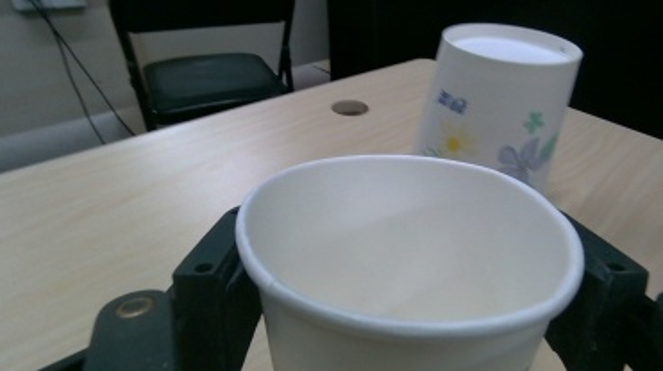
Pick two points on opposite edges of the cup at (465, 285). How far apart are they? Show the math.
True size ~ 5.2 cm
Edge pixels: (256, 285), (578, 285)
Size in pixels = 578 - 256 = 322 px
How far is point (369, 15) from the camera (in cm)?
144.3
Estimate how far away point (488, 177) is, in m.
0.094
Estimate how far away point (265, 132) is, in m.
0.445
